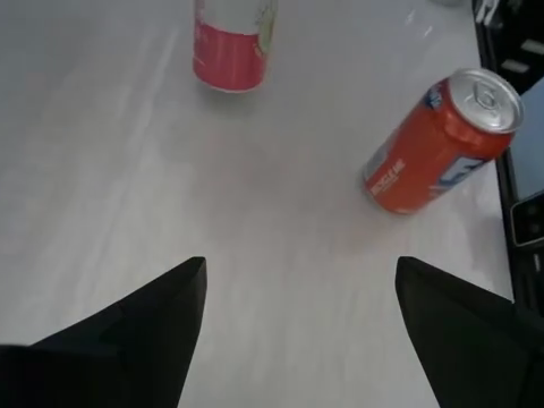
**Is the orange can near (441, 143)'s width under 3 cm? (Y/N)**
N

